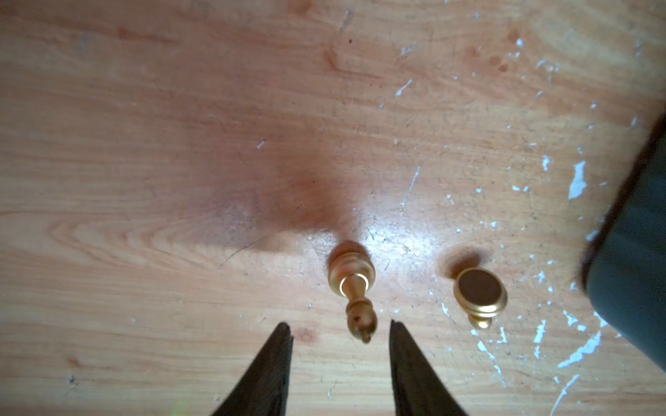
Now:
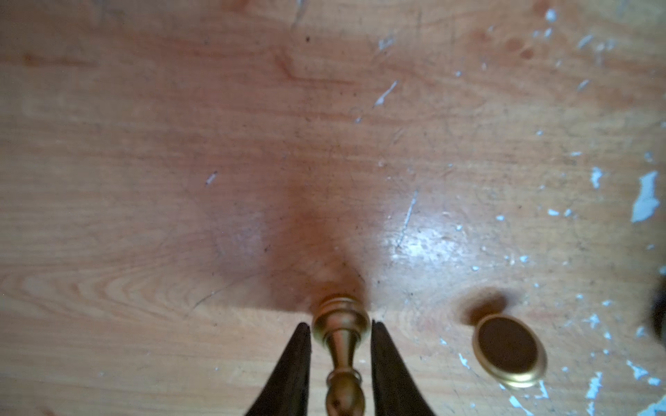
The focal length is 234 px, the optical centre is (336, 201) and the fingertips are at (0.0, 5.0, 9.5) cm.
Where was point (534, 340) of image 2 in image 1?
[500, 284]
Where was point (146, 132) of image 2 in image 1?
[212, 101]
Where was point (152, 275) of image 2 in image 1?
[197, 227]
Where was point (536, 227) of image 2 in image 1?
[503, 199]
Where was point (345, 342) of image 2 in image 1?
[360, 283]
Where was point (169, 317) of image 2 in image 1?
[205, 266]
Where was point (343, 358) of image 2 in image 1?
[358, 292]
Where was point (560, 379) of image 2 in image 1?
[515, 326]
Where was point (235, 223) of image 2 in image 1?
[275, 183]
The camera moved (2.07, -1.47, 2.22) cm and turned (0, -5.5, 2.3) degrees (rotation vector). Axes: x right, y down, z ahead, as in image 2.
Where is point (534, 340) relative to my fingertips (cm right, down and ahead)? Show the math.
Same point in image 1: (500, 284)
Lens distortion: small
Corrected for the turn = (500, 284) rotated by (0, 5.5, -2.3) degrees = (540, 283)
Shift in y = 283 − 340 = -57 px
Pixels from centre = 283 − 201 = 82 px
Depth = (focal length × move down − pixels from centre × move ahead) ÷ shift = (234 × (-1.47) − 82 × 2.22) ÷ (-57) = (-343.98 − 182.04) ÷ (-57) = -526.02 ÷ (-57) = 9.2 cm
Right of the camera ≈ 7.8 cm
Down from the camera ≈ 5.2 cm
Offset = (right, down, depth) − fingertips = (7.8, 5.2, 9.2) − (0.0, 5.0, 9.5) = (7.8, 0.2, -0.3) cm
Between the fingers? no
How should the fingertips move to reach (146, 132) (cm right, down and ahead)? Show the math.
Same point in image 1: (212, 101)
Lens distortion: small
Corrected for the turn = (212, 101) rotated by (0, 5.5, -2.3) degrees = (236, 110)
Shift in x = 236 − 146 = 90 px
Pixels from centre = 236 − 336 = -100 px
Depth = (focal length × move right − pixels from centre × move ahead) ÷ shift = (234 × 2.07 − (-100) × 2.22) ÷ 90 = (484.38 − (-222)) ÷ 90 = 706.38 ÷ 90 = 7.8 cm
Right of the camera = (x − centre x) × depth ÷ focal length = (146 − 336) × 7.8 ÷ 234 = -6.3 cm
Down from the camera = (y − centre y) × depth ÷ focal length = (132 − 201) × 7.8 ÷ 234 = -2.3 cm
Offset = (right, down, depth) − fingertips = (-6.3, -2.3, 7.8) − (0.0, 5.0, 9.5) = (-6.3, -7.3, -1.7) cm
Between the fingers? no
